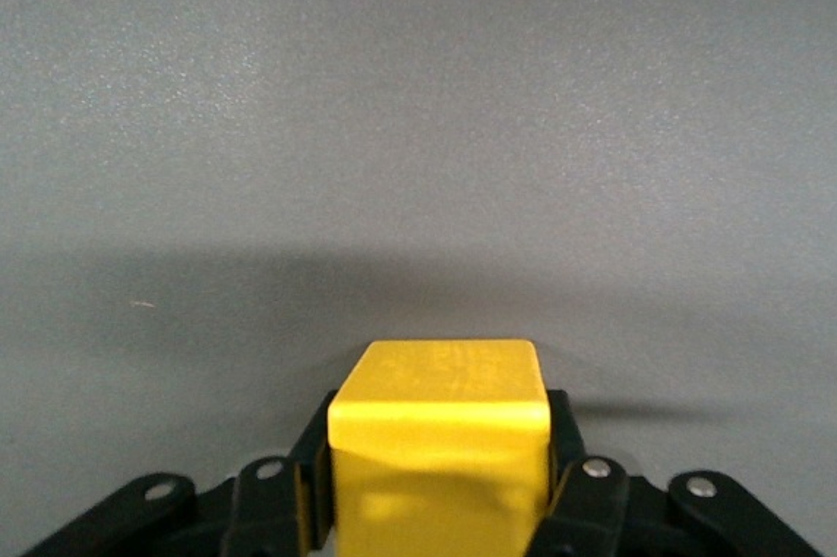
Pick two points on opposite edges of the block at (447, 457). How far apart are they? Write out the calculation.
True size ≈ 4.8 cm
Edge pixels: (332, 457), (548, 457)
Size in pixels = 548 − 332 = 216 px
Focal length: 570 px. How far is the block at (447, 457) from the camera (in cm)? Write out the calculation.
Depth = focal length × true size ÷ size in pixels = 570 × 4.8 ÷ 216 = 12.7 cm
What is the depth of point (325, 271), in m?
0.169
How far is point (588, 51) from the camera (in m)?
0.166
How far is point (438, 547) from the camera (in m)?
0.127
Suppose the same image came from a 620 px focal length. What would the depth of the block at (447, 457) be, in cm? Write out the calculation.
Depth = focal length × true size ÷ size in pixels = 620 × 4.8 ÷ 216 = 13.8 cm
